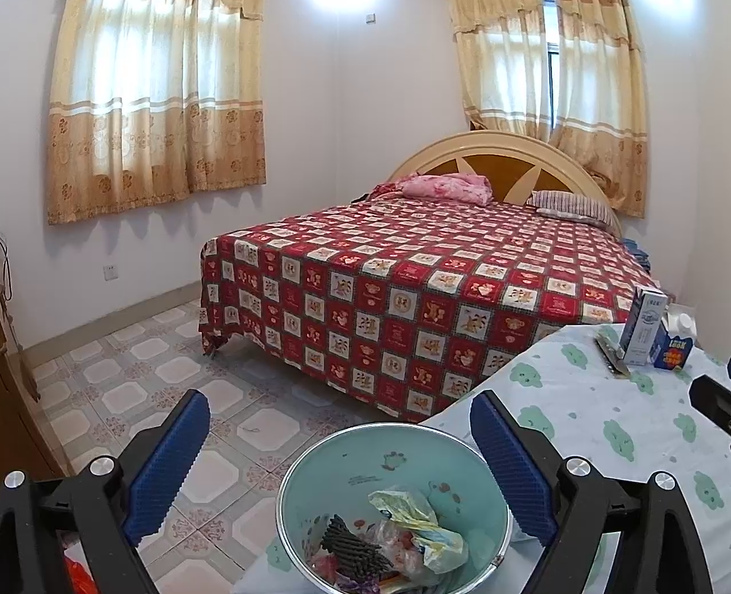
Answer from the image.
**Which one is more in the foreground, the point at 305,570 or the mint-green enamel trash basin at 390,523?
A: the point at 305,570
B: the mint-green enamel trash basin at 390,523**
A: the point at 305,570

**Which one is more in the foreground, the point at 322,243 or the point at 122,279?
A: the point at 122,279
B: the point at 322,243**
B: the point at 322,243

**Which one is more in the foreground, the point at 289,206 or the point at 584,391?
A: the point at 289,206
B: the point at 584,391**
B: the point at 584,391

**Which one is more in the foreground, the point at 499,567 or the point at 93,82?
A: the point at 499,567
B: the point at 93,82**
A: the point at 499,567

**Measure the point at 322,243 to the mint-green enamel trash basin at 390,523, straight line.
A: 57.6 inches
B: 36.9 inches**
B: 36.9 inches

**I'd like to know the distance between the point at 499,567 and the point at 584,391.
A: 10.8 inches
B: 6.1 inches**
A: 10.8 inches

